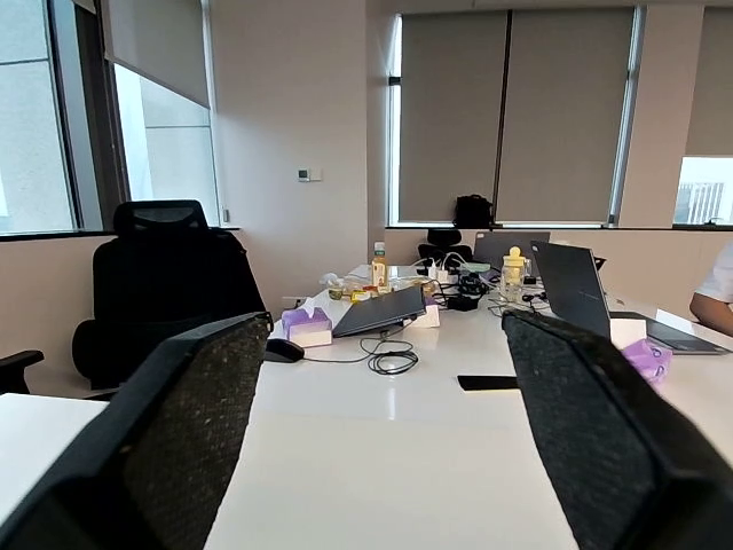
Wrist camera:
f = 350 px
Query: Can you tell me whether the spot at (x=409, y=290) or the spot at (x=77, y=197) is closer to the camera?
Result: the spot at (x=409, y=290)
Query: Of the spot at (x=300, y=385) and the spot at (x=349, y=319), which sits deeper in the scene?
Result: the spot at (x=349, y=319)
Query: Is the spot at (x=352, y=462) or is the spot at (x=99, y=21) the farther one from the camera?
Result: the spot at (x=99, y=21)
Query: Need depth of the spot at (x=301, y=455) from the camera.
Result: approximately 41.1cm
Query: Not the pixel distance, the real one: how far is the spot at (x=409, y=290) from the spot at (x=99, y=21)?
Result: approximately 175.3cm
